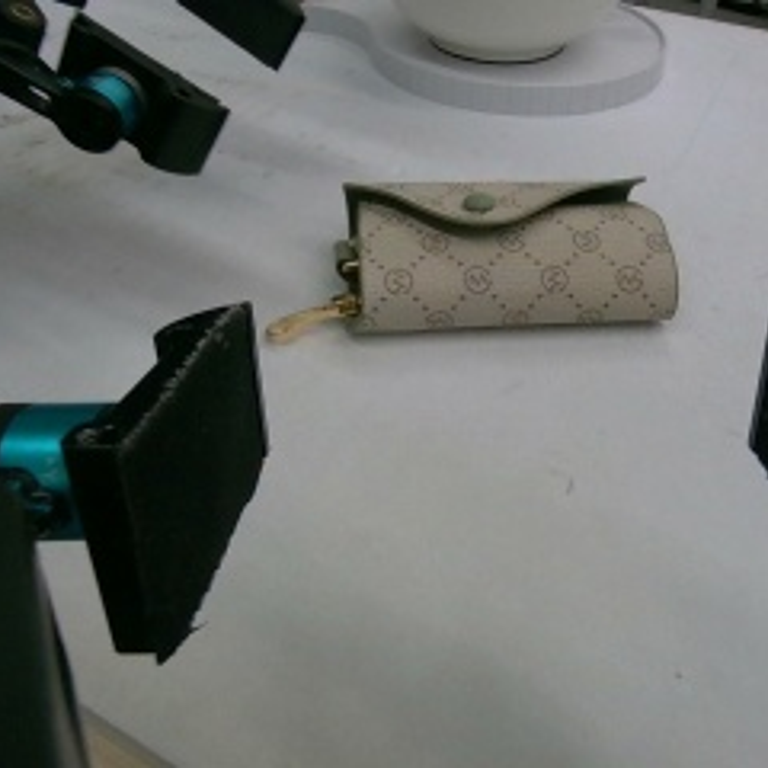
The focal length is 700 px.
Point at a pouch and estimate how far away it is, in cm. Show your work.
Pixel: (513, 273)
Opposite edges: (337, 262), (669, 245)
Size in the image = sqrt((669 - 337)^2 + (262 - 245)^2) = 332 px
Physical size ≈ 10.8 cm
Depth = focal length * physical size / size in the image = 700 * 10.8 / 332 = 22.8 cm
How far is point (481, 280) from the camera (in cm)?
21.5
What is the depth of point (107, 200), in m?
0.28
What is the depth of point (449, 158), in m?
0.31
